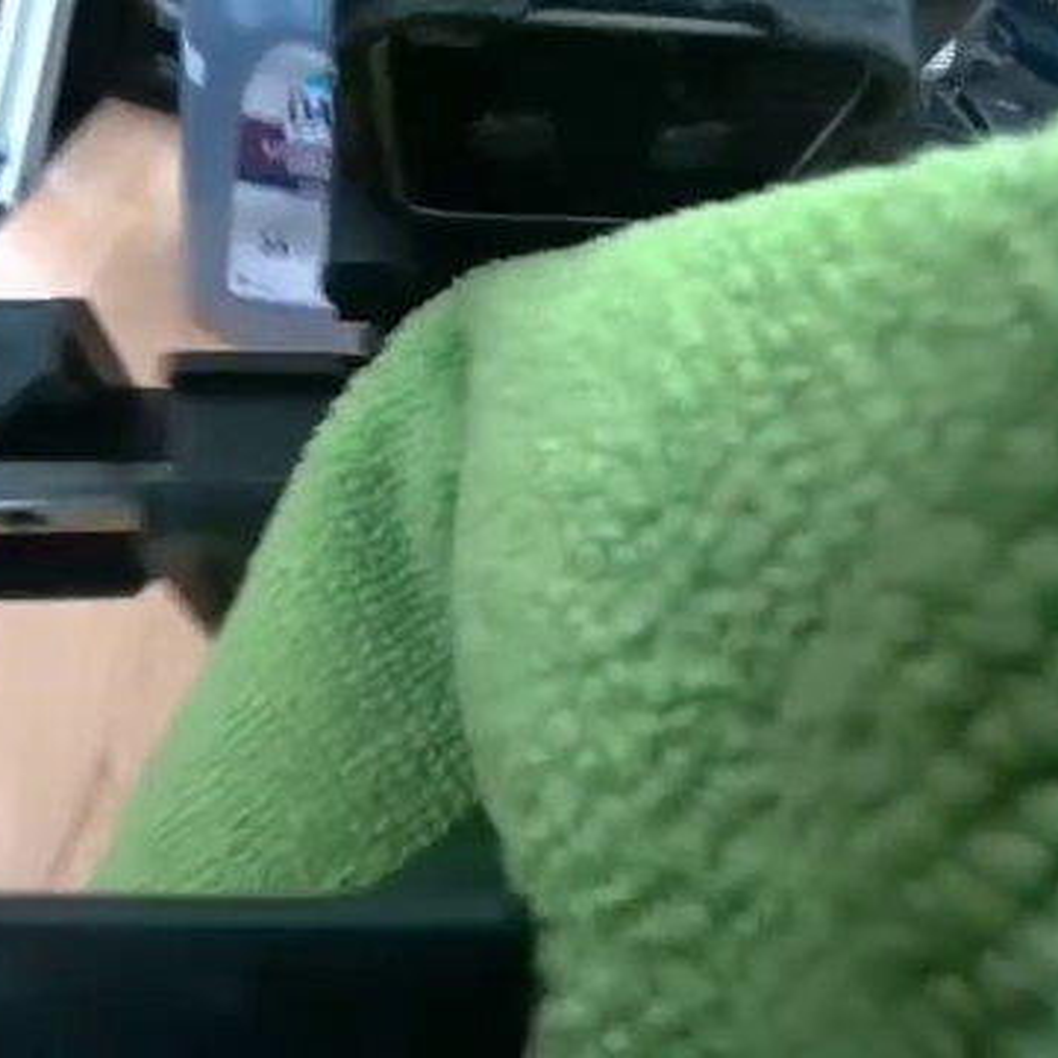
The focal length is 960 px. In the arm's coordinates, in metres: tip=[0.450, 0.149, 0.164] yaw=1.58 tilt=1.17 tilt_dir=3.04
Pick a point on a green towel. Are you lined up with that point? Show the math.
Green towel: pixel (821, 501)
Where the gripper would land if lowered vertically: below the image
Error right in the image ≈ -0.012 m
Error up in the image ≈ -0.024 m (measured parallel to the ground, though from here the point appears above the landing spot)
Image right, in the arm's axes = (cos(yaw), sin(yaw)) = (cos(1.58), sin(1.58)) = (-0.009, 1.000)
Image up, in the arm's axes = (-sin(yaw), cos(yaw)) = (-1.000, -0.009)
Move = error right × image right + error up × image up = -0.012 × (-0.009, 1.000) + (-0.024) × (-1.000, -0.009) = (0.024, -0.012) m
Target = tip + move = (0.450, 0.149) + (0.024, -0.012) = (0.474, 0.137) m
Length of the move = √(0.024² + (-0.012)²) = 0.027 m
Lined up (within 0.02 m)? 0.027 ≥ 0.02, so no
